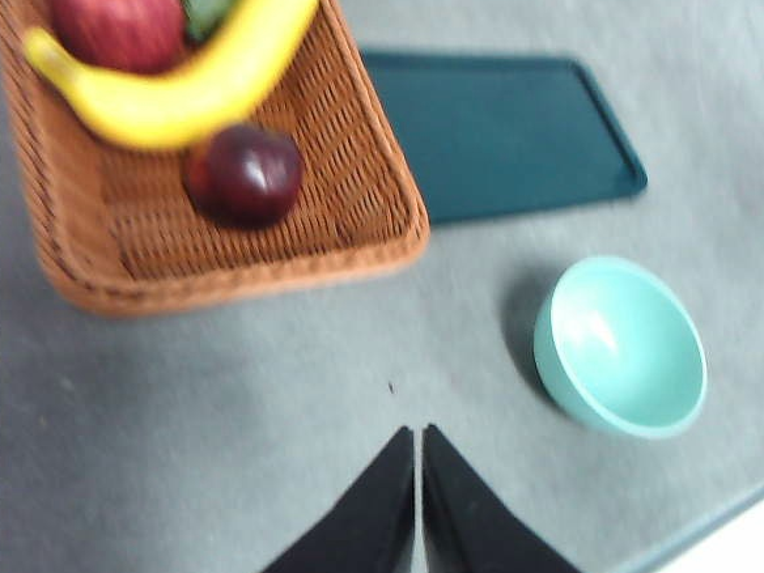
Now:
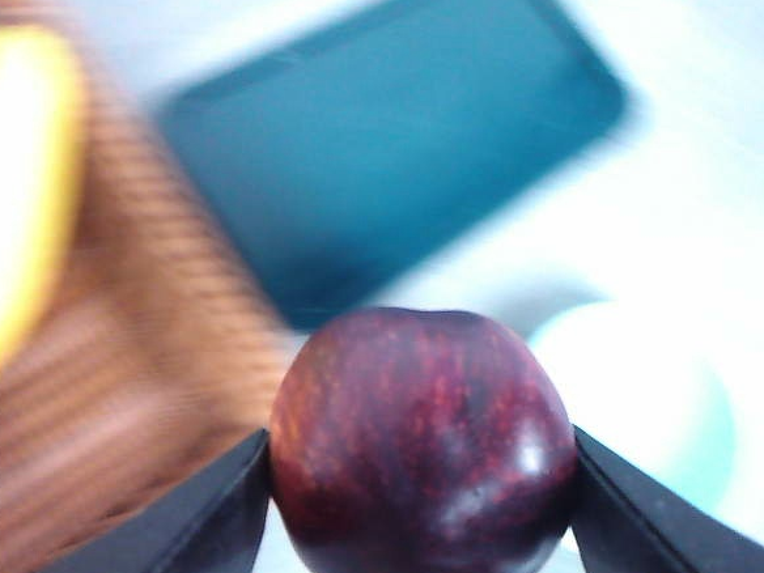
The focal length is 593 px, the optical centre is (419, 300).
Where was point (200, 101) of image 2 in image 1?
[362, 56]
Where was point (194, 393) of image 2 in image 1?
[313, 215]
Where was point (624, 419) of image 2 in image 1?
[598, 362]
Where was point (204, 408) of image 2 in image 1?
[318, 228]
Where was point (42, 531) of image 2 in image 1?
[180, 256]
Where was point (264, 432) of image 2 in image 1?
on the gripper
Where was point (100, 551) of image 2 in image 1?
on the gripper
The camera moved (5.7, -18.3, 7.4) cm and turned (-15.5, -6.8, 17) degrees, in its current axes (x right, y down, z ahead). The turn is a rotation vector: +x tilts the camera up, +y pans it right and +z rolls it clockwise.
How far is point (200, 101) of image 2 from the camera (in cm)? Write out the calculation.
Match in image 1: (362, 56)
Lens distortion: small
Corrected for the turn = (362, 56) rotated by (15.5, 6.8, -17) degrees = (323, -131)
Disparity in y = -131 - 101 = -232 px
Pixels from centre = -131 - 300 = -431 px
Depth = (focal length * move down - pixels from centre * move ahead) / disparity = (593 * (-18.3) - (-431) * 7.4) / (-232) = (-10851.9 - (-3189.4)) / (-232) = -7662.5 / (-232) = 33.0 cm
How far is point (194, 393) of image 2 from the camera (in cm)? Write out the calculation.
Match in image 1: (313, 215)
Lens distortion: small
Corrected for the turn = (313, 215) rotated by (15.5, 6.8, -17) degrees = (333, 73)
Disparity in y = 73 - 393 = -320 px
Pixels from centre = 73 - 300 = -227 px
Depth = (focal length * move down - pixels from centre * move ahead) / disparity = (593 * (-18.3) - (-227) * 7.4) / (-320) = (-10851.9 - (-1679.8)) / (-320) = -9172.1 / (-320) = 28.7 cm
